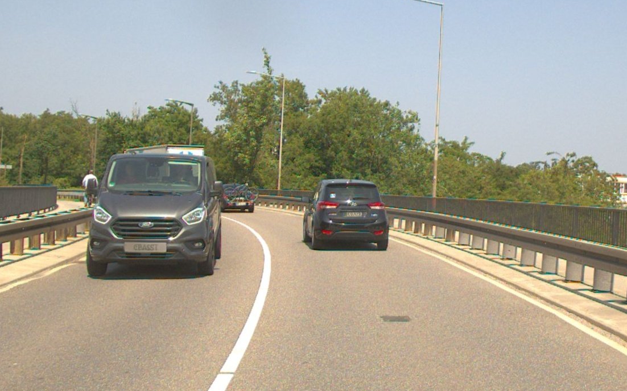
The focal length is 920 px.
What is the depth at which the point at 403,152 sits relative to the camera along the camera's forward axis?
2575 inches

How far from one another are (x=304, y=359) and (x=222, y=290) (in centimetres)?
541

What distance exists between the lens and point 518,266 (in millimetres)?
15945

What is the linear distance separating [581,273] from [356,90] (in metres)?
62.1

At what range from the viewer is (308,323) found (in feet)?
33.7

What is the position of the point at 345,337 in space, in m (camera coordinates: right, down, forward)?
(0.32, 1.34, 9.18)

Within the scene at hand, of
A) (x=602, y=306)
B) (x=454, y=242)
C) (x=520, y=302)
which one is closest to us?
(x=602, y=306)

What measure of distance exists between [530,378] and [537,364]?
0.57 m

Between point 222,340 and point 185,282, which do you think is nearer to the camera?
point 222,340

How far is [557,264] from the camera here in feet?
48.9

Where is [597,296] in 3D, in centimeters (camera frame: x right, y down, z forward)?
(369, 126, 1169)

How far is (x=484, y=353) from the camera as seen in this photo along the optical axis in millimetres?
8263

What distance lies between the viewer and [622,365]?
25.4 feet

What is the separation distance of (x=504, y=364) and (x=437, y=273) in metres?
8.05

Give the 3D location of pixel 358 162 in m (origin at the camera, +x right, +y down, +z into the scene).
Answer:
(3.16, -2.19, 64.71)

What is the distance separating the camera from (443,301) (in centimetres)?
1193

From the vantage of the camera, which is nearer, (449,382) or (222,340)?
(449,382)

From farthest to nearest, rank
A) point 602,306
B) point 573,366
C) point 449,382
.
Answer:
point 602,306, point 573,366, point 449,382

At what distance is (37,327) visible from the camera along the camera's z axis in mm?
10157

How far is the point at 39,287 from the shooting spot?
45.8 feet

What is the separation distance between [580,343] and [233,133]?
63639 millimetres

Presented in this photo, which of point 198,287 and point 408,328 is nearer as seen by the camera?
point 408,328

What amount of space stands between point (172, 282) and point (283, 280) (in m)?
1.70
